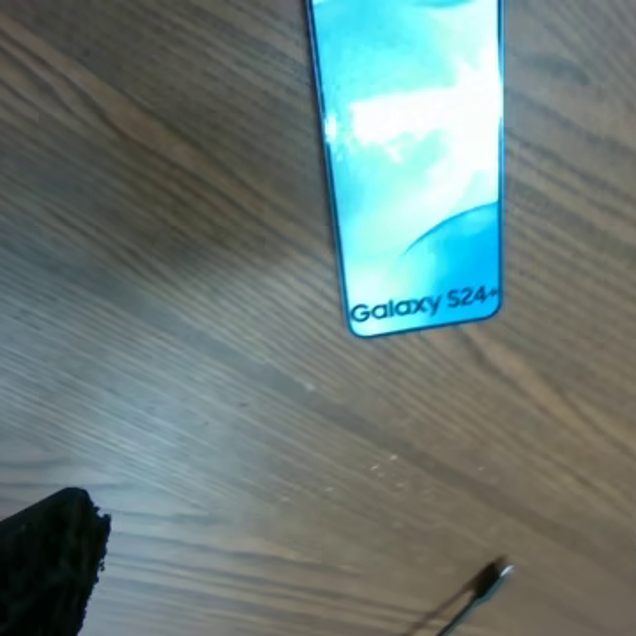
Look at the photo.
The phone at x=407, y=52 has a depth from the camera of 22 cm.
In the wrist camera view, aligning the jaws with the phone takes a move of 1 cm right and 7 cm up.
